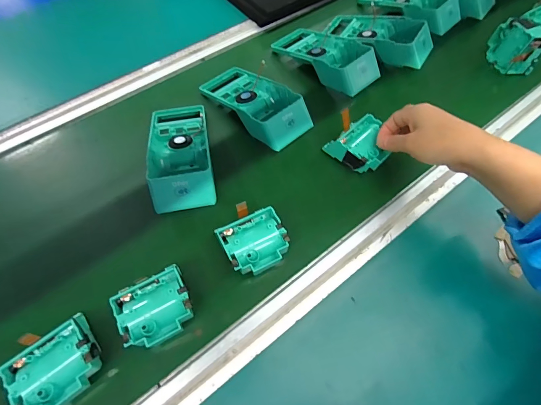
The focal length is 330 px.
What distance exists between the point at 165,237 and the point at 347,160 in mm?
270

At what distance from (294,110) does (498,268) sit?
13.26 inches

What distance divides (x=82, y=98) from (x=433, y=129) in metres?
0.527

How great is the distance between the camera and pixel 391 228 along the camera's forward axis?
42.9 centimetres

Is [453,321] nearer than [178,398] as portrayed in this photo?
No

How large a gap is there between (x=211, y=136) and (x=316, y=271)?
268mm

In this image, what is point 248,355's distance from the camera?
13.89 inches

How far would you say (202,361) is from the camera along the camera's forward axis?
34.9 centimetres

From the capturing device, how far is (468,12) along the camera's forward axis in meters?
0.619

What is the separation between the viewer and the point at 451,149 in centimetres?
35.7

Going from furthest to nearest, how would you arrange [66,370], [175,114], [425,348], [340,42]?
[340,42]
[175,114]
[425,348]
[66,370]

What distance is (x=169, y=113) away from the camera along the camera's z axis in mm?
508

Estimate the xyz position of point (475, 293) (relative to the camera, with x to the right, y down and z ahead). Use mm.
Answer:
(252, 112, 405)

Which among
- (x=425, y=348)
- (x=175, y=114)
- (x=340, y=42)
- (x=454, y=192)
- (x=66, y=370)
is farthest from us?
(x=340, y=42)

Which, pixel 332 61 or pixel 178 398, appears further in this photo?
pixel 332 61

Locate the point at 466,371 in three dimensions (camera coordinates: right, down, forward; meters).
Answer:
(0.213, 0.184, 0.356)

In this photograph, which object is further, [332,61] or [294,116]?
[332,61]

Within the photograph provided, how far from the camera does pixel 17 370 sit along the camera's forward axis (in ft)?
1.058

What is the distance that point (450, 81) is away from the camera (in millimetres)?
591

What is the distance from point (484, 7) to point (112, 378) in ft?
2.794

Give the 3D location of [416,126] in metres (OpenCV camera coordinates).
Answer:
(0.173, -0.090, 0.387)

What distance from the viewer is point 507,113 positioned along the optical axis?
54.0 centimetres

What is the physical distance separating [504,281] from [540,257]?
3.98 inches
